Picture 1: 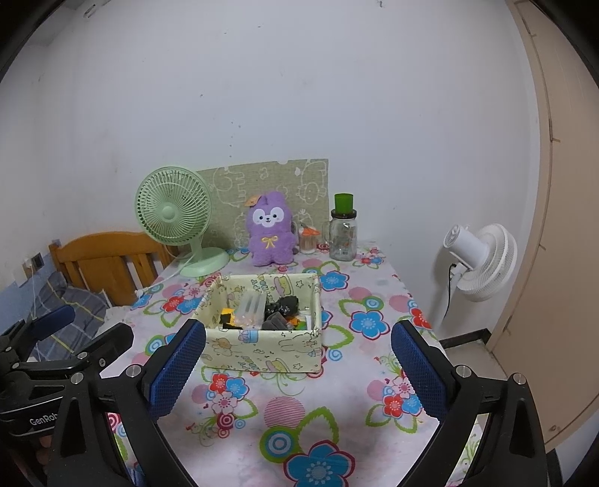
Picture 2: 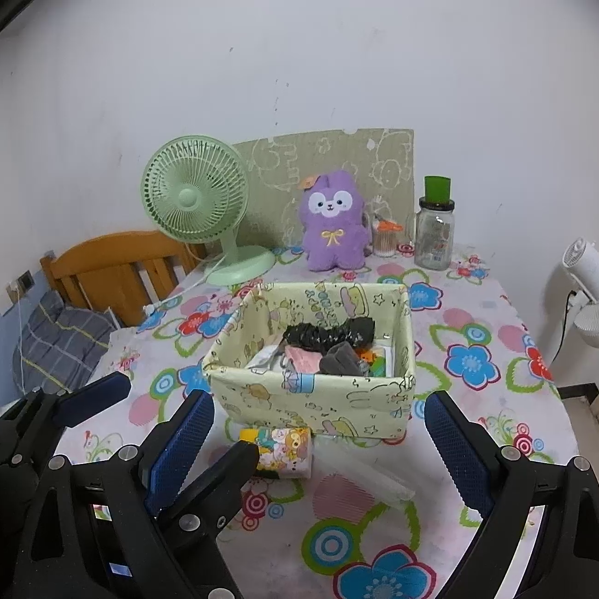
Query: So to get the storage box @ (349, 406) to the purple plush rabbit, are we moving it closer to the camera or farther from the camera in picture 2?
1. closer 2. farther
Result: 2
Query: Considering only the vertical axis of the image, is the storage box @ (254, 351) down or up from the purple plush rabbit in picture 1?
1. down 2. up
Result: 1
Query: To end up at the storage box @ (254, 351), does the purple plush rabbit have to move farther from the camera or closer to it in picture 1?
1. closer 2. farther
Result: 1
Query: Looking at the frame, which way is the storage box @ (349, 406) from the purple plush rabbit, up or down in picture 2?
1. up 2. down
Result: 2
